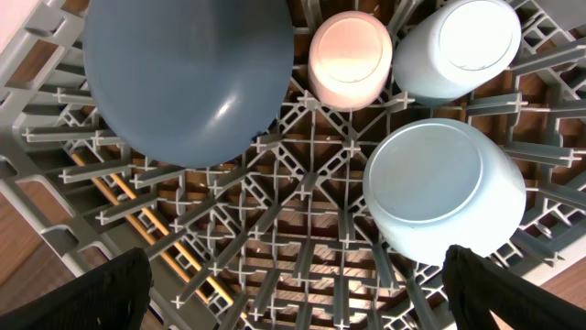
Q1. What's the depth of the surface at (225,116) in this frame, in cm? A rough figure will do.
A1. About 23 centimetres.

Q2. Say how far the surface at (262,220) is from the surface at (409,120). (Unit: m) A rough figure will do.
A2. About 0.18 metres, straight-line.

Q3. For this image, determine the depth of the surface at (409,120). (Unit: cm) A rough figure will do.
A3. Estimated at 30 centimetres.

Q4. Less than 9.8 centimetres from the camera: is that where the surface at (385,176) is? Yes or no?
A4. No.

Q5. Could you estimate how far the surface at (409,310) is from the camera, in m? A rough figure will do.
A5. 0.32 metres or so.

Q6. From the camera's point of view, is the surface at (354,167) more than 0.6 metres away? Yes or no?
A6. No.

